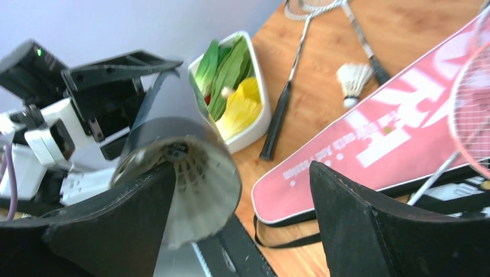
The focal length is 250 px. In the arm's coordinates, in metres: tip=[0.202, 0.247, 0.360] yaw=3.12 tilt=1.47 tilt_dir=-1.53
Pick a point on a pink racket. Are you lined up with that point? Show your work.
Pink racket: at (468, 116)
Spot straight below the gripper: (232, 167)
Offset right in the image ≈ 0.193 m
Offset up in the image ≈ 0.147 m
Image right, in the arm's axes = (cos(yaw), sin(yaw)) = (cos(3.12), sin(3.12)) = (-1.000, 0.022)
Image up, in the arm's axes = (-sin(yaw), cos(yaw)) = (-0.022, -1.000)
Move = offset right × image right + offset up × image up = 0.193 × (-1.000, 0.022) + 0.147 × (-0.022, -1.000) = (-0.196, -0.143) m
Goal = tip + move = (0.202, 0.247) + (-0.196, -0.143) = (0.006, 0.104) m
Length of the move = √((-0.196)² + (-0.143)²) = 0.243 m
Lined up (within 0.02 m)? 0.243 ≥ 0.02, so no
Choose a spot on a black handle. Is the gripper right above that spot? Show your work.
Black handle: at (266, 155)
Spot straight below the gripper: (232, 167)
Offset right in the image ≈ -0.144 m (measured parallel to the ground, though from here the point appears right of the landing spot)
Offset up in the image ≈ 0.196 m
Image right, in the arm's axes = (cos(yaw), sin(yaw)) = (cos(3.12), sin(3.12)) = (-1.000, 0.022)
Image up, in the arm's axes = (-sin(yaw), cos(yaw)) = (-0.022, -1.000)
Move = offset right × image right + offset up × image up = -0.144 × (-1.000, 0.022) + 0.196 × (-0.022, -1.000) = (0.140, -0.199) m
Goal = tip + move = (0.202, 0.247) + (0.140, -0.199) = (0.342, 0.048) m
Length of the move = √(0.140² + (-0.199)²) = 0.243 m
Lined up (within 0.02 m)? 0.243 ≥ 0.02, so no
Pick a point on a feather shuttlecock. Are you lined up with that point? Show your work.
Feather shuttlecock: at (354, 74)
Spot straight below the gripper: (232, 167)
Offset right in the image ≈ 0.074 m
Offset up in the image ≈ 0.292 m
Image right, in the arm's axes = (cos(yaw), sin(yaw)) = (cos(3.12), sin(3.12)) = (-1.000, 0.022)
Image up, in the arm's axes = (-sin(yaw), cos(yaw)) = (-0.022, -1.000)
Move = offset right × image right + offset up × image up = 0.074 × (-1.000, 0.022) + 0.292 × (-0.022, -1.000) = (-0.080, -0.290) m
Goal = tip + move = (0.202, 0.247) + (-0.080, -0.290) = (0.122, -0.043) m
Length of the move = √((-0.080)² + (-0.290)²) = 0.301 m
Lined up (within 0.02 m)? 0.301 ≥ 0.02, so no
